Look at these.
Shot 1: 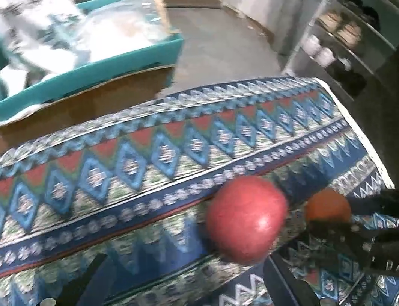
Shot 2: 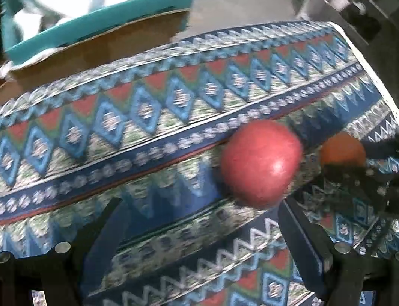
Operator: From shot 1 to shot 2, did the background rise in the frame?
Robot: yes
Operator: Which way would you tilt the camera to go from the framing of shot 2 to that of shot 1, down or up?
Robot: up
